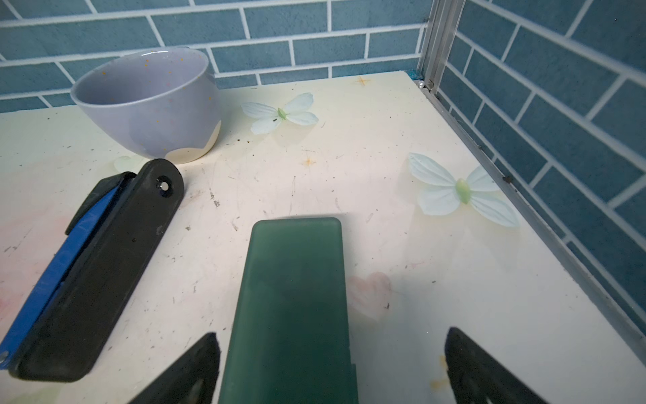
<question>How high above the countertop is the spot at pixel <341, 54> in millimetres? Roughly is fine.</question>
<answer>22 mm</answer>
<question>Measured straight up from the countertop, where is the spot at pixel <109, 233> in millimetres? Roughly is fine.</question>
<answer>37 mm</answer>
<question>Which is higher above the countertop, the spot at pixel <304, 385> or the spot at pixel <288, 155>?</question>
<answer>the spot at pixel <304, 385></answer>
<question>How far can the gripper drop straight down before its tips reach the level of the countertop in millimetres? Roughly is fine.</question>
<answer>62 mm</answer>
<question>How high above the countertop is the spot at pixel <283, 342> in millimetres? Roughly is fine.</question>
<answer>27 mm</answer>
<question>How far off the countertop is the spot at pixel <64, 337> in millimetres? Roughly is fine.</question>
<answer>27 mm</answer>
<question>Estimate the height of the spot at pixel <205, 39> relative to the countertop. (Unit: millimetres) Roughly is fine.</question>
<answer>57 mm</answer>
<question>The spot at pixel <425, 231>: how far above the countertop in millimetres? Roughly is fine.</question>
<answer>0 mm</answer>
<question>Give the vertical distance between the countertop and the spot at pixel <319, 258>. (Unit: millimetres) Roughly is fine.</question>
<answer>28 mm</answer>
